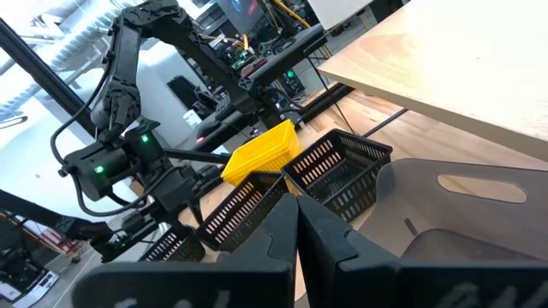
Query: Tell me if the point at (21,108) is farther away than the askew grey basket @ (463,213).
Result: Yes
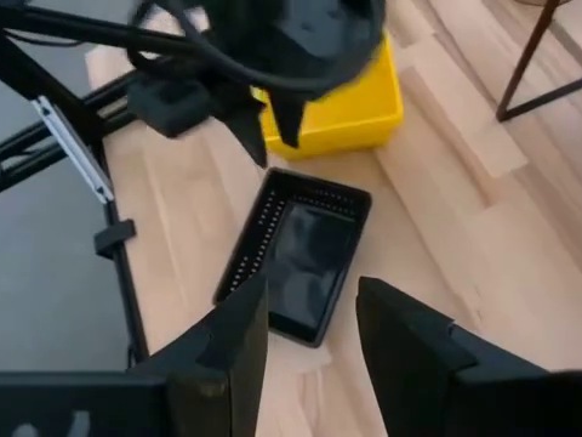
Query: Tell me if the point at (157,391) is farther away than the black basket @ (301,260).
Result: No
